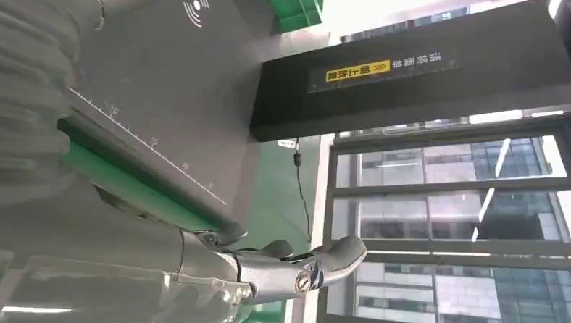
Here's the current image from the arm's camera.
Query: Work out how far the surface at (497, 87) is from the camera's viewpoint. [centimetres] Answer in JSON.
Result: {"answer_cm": 35.1}
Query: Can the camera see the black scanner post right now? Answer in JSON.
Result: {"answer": true}
